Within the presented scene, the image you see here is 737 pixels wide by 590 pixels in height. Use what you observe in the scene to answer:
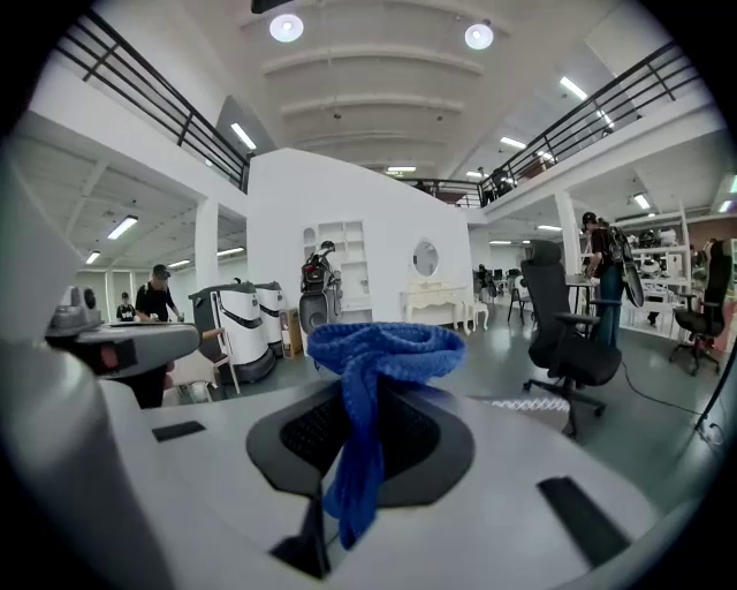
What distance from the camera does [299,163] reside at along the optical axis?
253.5 cm

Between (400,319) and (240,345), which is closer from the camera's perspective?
(240,345)

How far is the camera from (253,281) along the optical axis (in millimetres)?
2560

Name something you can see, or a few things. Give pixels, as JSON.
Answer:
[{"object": "cloth", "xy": [379, 345]}]

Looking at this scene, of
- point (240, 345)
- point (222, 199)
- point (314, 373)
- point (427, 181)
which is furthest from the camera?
point (427, 181)

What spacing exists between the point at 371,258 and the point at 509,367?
222.8cm

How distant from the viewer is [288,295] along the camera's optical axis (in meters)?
2.550

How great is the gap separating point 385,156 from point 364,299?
19.535ft

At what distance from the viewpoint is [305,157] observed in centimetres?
254.0

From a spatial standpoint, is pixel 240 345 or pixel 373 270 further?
pixel 373 270

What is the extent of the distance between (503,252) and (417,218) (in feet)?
15.384

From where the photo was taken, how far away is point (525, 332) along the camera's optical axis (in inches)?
82.32

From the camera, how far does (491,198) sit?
3.815 metres

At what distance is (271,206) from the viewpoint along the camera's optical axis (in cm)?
252.7

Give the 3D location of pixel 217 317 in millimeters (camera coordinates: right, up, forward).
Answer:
(-1506, -248, 1398)

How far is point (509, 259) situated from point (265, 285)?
7.179 metres

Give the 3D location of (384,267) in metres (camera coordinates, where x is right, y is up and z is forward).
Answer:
(0.229, 0.376, 2.642)

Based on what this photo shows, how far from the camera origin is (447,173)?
220.25 inches
